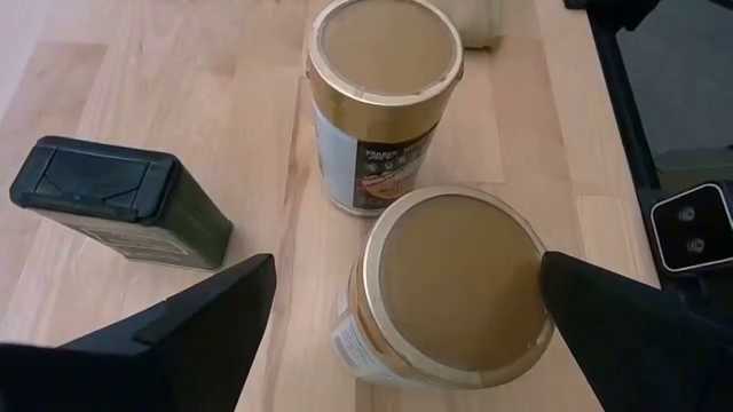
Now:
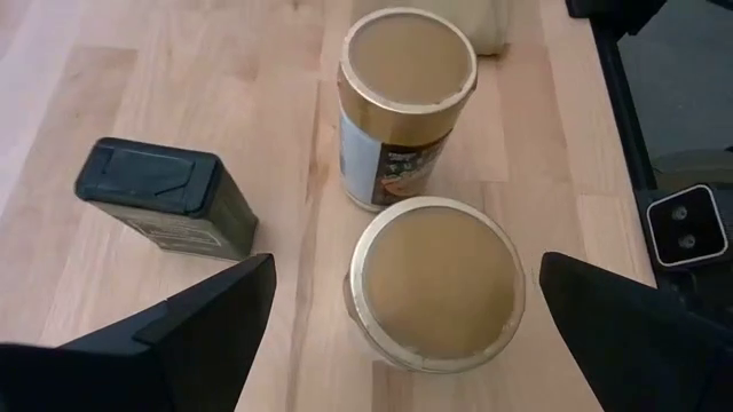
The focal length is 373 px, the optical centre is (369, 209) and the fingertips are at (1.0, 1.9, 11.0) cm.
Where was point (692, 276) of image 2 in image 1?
[699, 281]
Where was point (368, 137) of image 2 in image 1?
[343, 134]
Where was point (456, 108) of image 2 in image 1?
[439, 99]
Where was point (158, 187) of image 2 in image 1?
[106, 191]
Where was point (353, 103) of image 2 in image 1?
[324, 95]
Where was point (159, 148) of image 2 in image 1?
[108, 147]
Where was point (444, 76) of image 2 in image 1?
[426, 64]
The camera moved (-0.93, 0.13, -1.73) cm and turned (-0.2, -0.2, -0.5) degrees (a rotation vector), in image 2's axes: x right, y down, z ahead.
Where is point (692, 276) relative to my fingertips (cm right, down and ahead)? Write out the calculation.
In image 1: (699, 281)
Lens distortion: small
With the camera's turn undone = (699, 281) rotated by (0.2, 0.2, 0.5) degrees = (700, 283)
Shift in x = 700 - 692 = 8 px, too small to triangulate
Depth: about 22.9 cm
Right of the camera: about 20.1 cm
Down from the camera: about 4.2 cm
Offset = (right, down, depth) - fingertips = (20.1, 4.2, 22.9) - (1.0, 1.9, 11.0) = (19.1, 2.3, 11.9) cm
If I closed now, would that point be between the fingertips? no
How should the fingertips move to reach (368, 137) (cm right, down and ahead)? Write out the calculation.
In image 1: (343, 134)
Lens distortion: small
With the camera's turn undone = (343, 134) rotated by (0.2, 0.2, 0.5) degrees = (345, 132)
Shift in x = 345 - 368 = -23 px
Pixels from centre = 345 - 369 = -24 px
Depth = (focal length * move right - pixels from centre * move ahead) / shift = (373 * (-0.93) - (-24) * (-1.73)) / (-23) = (-346.89 - 41.52) / (-23) = -388.41 / (-23) = 16.9 cm
Right of the camera = (x - centre x) * depth / focal length = (368 - 369) * 16.9 / 373 = 0.0 cm
Down from the camera = (y - centre y) * depth / focal length = (137 - 209) * 16.9 / 373 = -3.3 cm
Offset = (right, down, depth) - fingertips = (0.0, -3.3, 16.9) - (1.0, 1.9, 11.0) = (-1.0, -5.2, 5.9) cm
If I closed now, would that point be between the fingertips? no
